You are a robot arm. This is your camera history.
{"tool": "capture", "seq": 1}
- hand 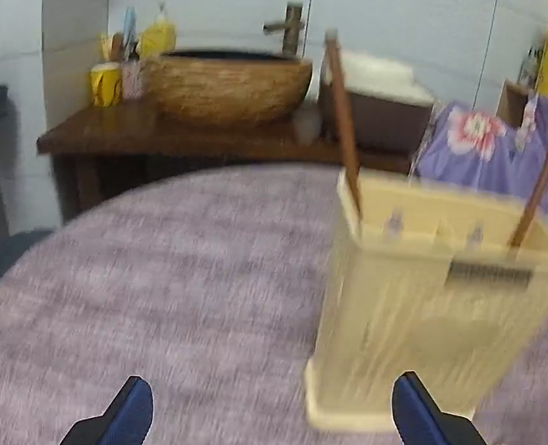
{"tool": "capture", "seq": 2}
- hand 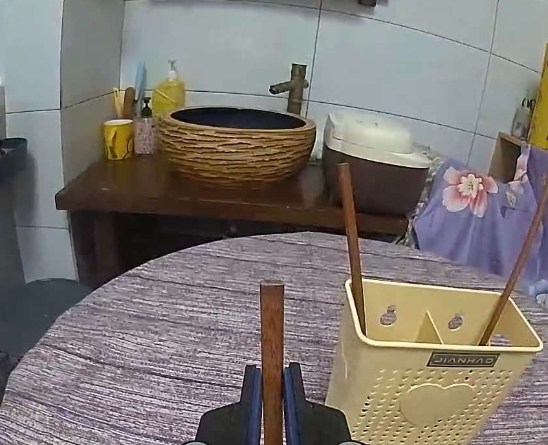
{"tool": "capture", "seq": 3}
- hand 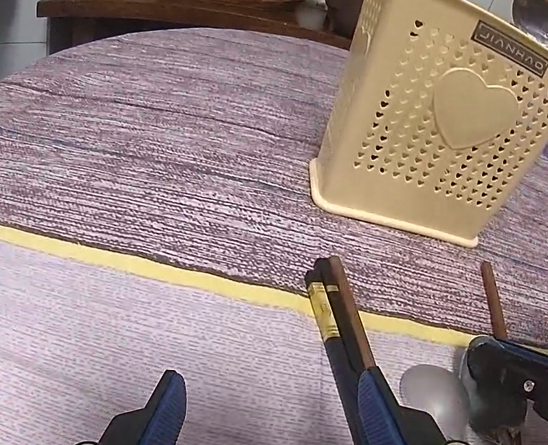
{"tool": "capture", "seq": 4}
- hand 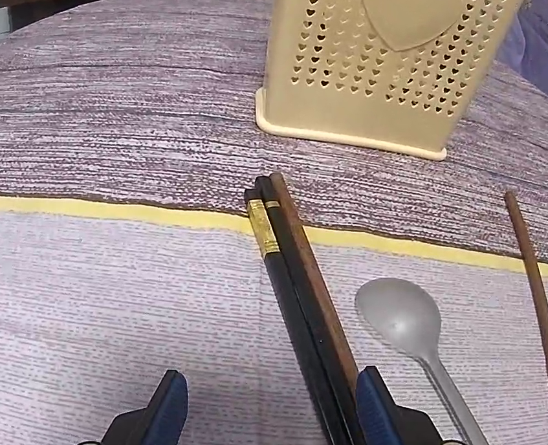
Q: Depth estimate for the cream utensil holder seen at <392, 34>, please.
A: I'd estimate 19.2 cm.
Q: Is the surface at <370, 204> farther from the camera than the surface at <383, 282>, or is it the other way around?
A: The surface at <370, 204> is further.
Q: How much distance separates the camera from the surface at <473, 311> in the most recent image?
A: Its depth is about 16.9 cm.
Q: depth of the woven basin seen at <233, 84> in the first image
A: Its depth is about 73.5 cm.
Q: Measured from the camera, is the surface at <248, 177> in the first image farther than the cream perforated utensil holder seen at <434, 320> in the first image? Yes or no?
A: Yes
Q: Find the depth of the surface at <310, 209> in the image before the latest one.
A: That's 25.1 cm.
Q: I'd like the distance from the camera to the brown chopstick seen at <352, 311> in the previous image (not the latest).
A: 18.9 cm or so.
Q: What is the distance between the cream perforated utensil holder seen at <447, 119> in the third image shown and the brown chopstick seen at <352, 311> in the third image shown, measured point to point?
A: Around 12.0 cm.
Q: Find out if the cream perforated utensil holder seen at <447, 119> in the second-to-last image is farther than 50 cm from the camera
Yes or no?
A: No
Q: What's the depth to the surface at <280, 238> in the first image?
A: 44.8 cm from the camera.
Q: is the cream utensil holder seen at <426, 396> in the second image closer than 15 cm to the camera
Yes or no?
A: No
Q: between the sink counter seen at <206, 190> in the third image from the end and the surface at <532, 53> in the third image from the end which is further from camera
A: That's the surface at <532, 53> in the third image from the end.
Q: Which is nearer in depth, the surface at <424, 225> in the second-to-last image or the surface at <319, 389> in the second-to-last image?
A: The surface at <319, 389> in the second-to-last image.
